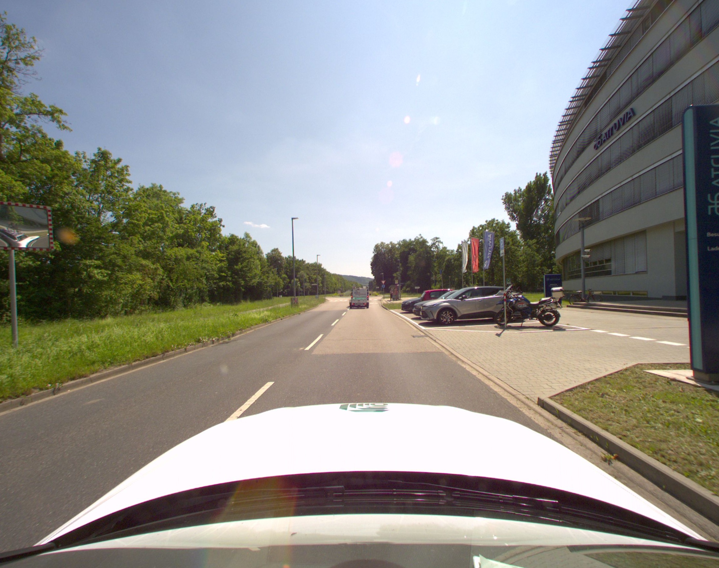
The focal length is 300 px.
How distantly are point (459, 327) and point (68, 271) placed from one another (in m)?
23.7

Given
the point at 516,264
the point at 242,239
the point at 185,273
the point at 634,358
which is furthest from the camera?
the point at 242,239

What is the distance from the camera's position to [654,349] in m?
6.31

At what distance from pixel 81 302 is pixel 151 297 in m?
5.33

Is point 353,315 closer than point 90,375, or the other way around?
point 90,375

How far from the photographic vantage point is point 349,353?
290 inches

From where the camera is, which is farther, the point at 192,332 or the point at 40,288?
the point at 40,288

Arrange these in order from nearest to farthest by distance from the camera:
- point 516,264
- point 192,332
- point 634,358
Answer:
point 634,358 < point 192,332 < point 516,264

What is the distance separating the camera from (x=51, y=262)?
1773 centimetres

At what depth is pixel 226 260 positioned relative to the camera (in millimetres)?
38990

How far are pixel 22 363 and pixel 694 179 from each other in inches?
426

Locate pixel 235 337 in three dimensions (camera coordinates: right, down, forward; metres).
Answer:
(-4.88, 2.10, 11.65)

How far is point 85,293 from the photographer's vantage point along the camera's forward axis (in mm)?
19281

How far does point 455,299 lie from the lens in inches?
495

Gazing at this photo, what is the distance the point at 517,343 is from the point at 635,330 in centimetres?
396

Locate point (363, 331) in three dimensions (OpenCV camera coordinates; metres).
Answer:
(0.16, 1.85, 11.63)

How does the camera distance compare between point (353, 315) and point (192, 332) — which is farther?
point (353, 315)

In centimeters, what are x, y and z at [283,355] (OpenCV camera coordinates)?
(-194, 179, 757)

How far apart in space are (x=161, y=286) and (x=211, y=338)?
862 inches

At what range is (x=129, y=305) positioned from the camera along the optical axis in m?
21.7

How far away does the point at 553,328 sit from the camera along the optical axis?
985cm

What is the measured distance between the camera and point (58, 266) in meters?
17.5

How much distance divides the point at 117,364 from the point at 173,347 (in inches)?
73.2
